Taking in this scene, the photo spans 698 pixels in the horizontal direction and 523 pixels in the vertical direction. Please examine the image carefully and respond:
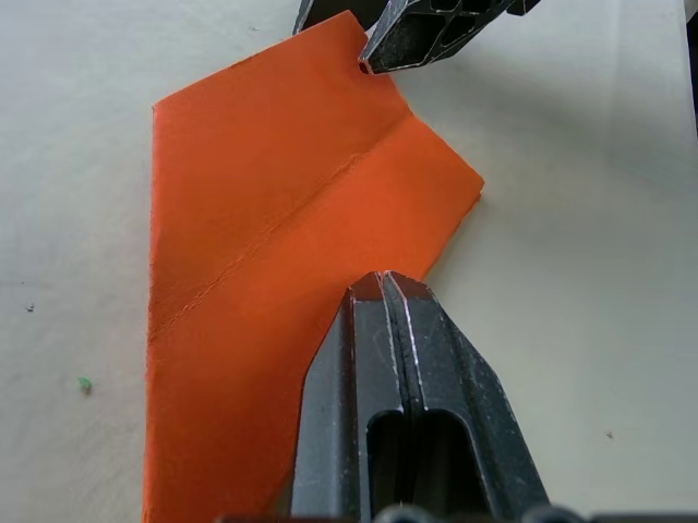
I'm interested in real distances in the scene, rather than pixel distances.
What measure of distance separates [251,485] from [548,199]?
0.13 m

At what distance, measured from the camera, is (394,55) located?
0.14 m

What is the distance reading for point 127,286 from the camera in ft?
0.32

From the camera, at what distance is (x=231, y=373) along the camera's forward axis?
0.08 meters

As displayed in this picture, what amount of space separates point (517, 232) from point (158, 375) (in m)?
0.11

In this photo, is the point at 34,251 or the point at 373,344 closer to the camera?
the point at 373,344

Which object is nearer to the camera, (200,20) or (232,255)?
(232,255)

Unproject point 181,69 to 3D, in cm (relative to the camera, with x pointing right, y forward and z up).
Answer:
(-5.5, 14.0, 6.3)

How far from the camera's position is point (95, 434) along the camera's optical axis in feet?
0.26

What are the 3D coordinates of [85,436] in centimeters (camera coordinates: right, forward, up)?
(-5.0, 8.0, -3.3)

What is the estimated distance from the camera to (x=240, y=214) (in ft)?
0.33

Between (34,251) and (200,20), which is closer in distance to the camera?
(34,251)

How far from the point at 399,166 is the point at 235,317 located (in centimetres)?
6.8

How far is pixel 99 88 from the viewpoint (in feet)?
0.42

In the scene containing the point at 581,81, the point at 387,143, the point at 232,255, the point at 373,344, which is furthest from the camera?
the point at 581,81

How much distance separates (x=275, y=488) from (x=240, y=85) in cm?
9.6

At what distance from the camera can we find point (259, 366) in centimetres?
8.5

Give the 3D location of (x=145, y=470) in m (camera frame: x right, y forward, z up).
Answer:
(-0.036, 0.075, -0.037)

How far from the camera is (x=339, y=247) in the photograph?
0.348 feet

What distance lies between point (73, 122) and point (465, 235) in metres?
0.12

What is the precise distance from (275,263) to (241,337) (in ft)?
0.06

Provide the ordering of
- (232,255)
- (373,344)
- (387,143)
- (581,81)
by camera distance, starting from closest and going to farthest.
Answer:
(373,344), (232,255), (387,143), (581,81)

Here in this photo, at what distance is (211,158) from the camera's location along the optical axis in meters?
0.10
